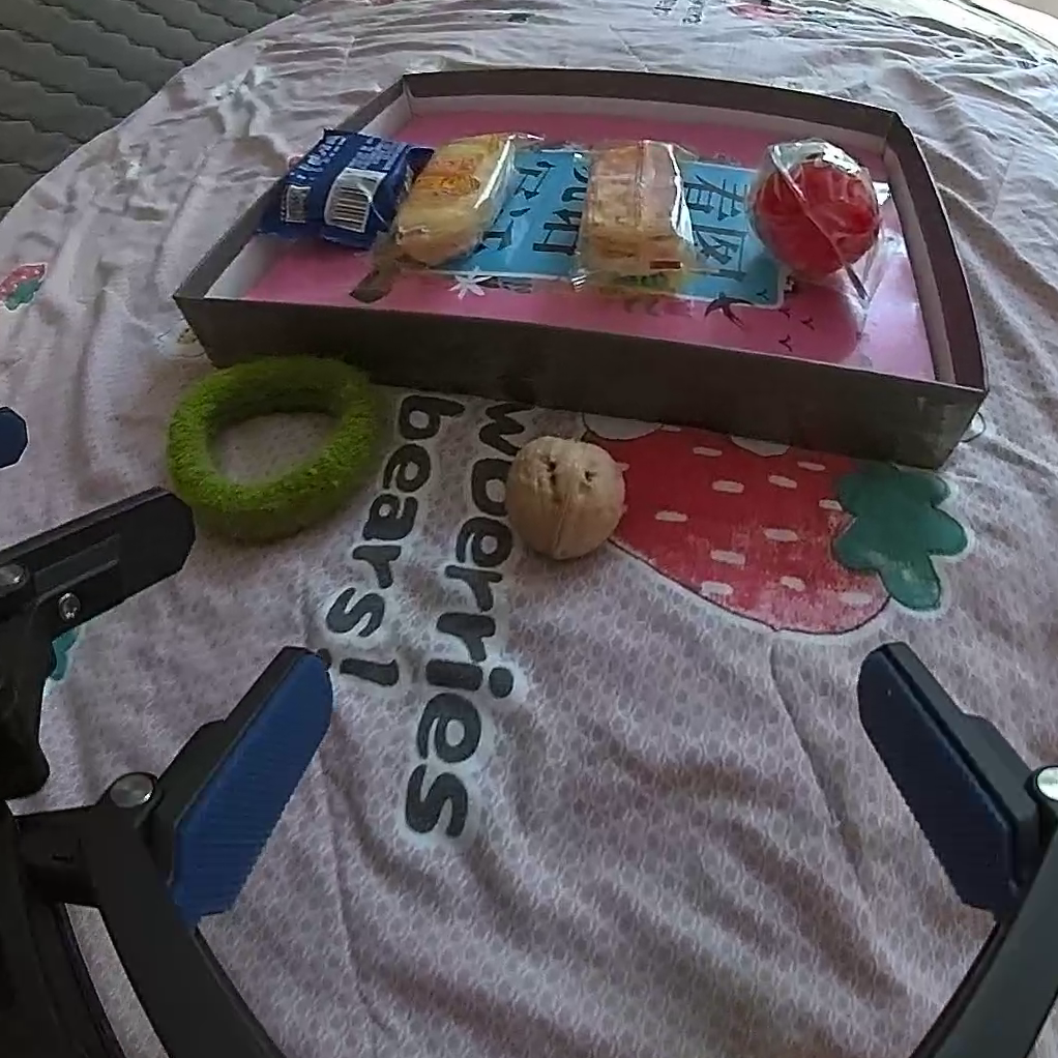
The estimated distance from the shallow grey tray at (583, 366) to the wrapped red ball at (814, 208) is 9.8 cm.
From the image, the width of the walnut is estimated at 3.2 cm.
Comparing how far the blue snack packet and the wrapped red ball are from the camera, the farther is the blue snack packet.
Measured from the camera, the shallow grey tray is 19.5 cm away.
